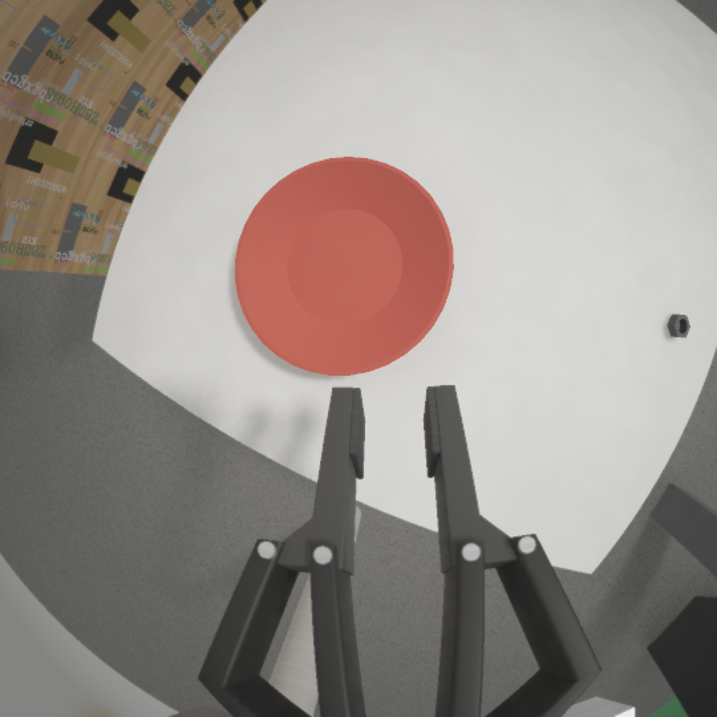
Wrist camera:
Prompt: By how much should the gripper move forward to bring its tips level with the nut?
[A] 18.2 cm [B] 8.9 cm
Response: [B] 8.9 cm

Prompt: By how much should the gripper move forward to bring its tips level with the plate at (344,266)?
[A] 12.5 cm [B] 22.3 cm
Response: [A] 12.5 cm

Prompt: By how much should the gripper move forward to bring its tips level with the surface at (503,49)?
[A] 51.5 cm [B] 102.8 cm [C] 25.8 cm [D] 205.2 cm
Response: [C] 25.8 cm

Prompt: By how much should the gripper move forward to bring its tips level with the surface at (576,134)?
[A] 11.0 cm [B] 19.9 cm [C] 3.4 cm [D] 6.1 cm
Response: [B] 19.9 cm

